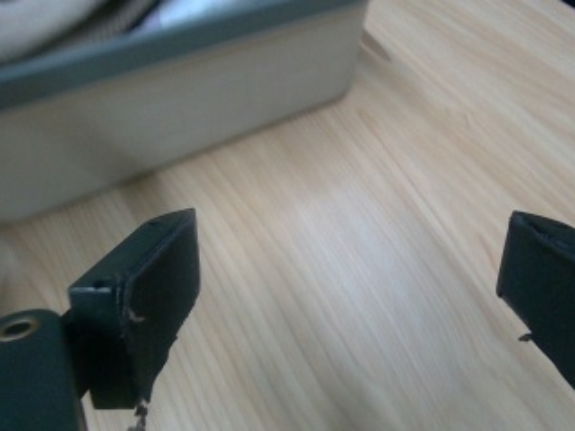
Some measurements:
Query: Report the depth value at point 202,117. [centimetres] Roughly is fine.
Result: 22 cm
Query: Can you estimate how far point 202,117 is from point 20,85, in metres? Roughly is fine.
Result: 0.08 m
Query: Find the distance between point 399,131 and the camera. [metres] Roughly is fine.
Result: 0.26 m
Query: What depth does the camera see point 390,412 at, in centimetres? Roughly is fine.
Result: 17 cm
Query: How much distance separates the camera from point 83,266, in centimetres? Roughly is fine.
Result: 21 cm
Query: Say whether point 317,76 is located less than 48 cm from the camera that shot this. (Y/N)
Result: Y
